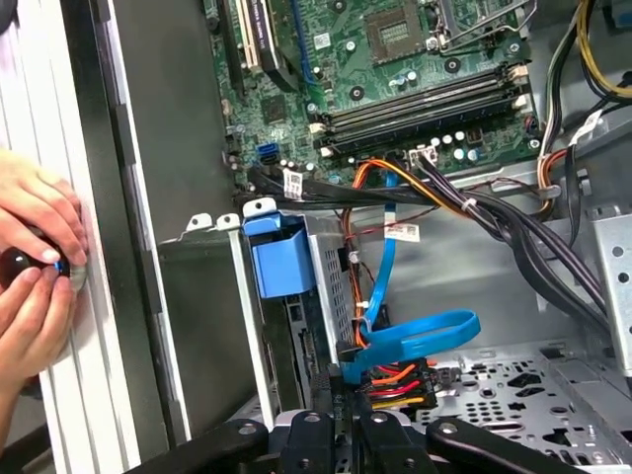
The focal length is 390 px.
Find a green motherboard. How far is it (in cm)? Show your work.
Position in the image: (332, 84)
Opposite edges: (220, 93), (528, 87)
Size in the image = √((528 − 220)² + (93 − 87)²) = 308 px
Physical size ≈ 24.8 cm
Distance from the camera = focal length × physical size / size in the image = 390 × 24.8 / 308 = 31.4 cm
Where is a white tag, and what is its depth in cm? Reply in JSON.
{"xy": [292, 180], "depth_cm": 25.8}
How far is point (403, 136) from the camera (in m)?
0.29
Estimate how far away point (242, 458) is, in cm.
10.0
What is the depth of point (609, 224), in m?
0.15
